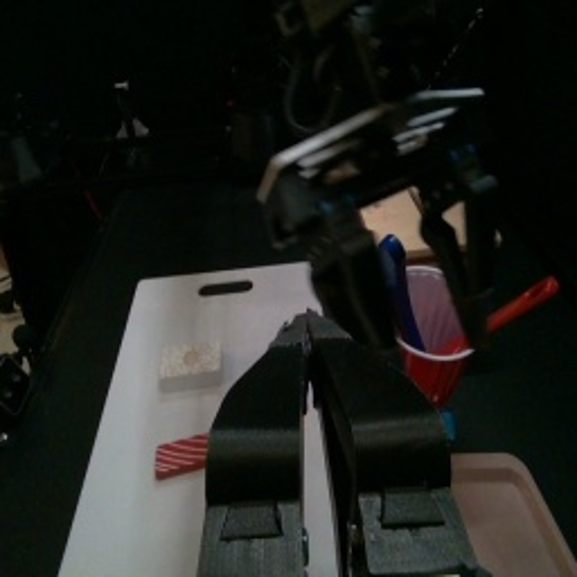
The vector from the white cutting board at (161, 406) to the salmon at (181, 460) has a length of 7.1 cm.
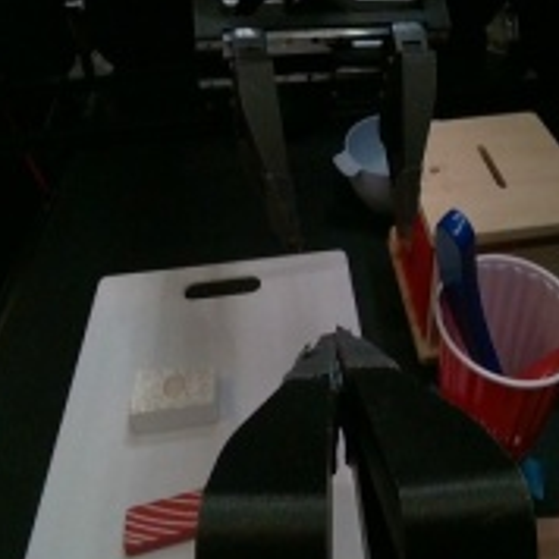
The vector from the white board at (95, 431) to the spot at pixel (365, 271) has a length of 30.0 cm.
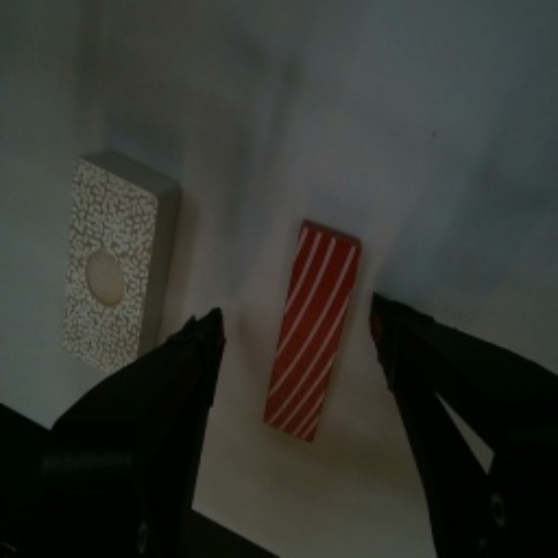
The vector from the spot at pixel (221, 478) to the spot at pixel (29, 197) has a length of 16.1 cm.
